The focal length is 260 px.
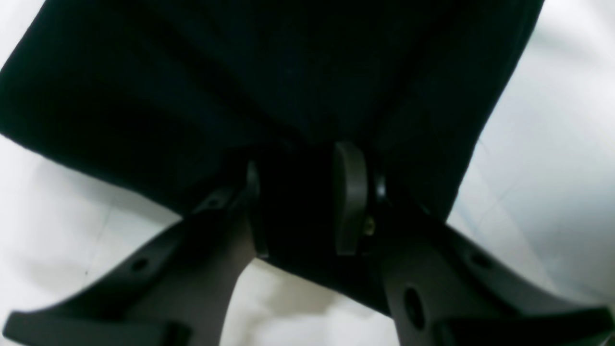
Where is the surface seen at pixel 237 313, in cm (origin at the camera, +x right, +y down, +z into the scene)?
(-3.8, 6.9, 13.1)

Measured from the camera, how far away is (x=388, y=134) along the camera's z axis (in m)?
0.12

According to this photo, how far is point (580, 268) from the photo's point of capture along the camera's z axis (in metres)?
0.14

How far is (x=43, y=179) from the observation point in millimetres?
118

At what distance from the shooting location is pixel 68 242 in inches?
4.82

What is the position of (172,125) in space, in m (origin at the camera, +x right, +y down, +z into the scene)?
(-0.059, -0.021, 0.110)

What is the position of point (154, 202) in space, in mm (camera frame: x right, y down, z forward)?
(-68, 12, 112)

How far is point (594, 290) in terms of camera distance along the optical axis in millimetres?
137

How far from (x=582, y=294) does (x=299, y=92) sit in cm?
18.4

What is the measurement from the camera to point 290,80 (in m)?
0.11

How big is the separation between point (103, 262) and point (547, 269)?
0.23m

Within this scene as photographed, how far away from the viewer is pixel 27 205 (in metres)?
0.12

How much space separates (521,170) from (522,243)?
39 millimetres

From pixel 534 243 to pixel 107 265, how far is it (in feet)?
0.70

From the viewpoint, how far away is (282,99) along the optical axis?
11.4cm

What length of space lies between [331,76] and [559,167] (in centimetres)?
12.4

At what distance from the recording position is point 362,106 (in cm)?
11.6
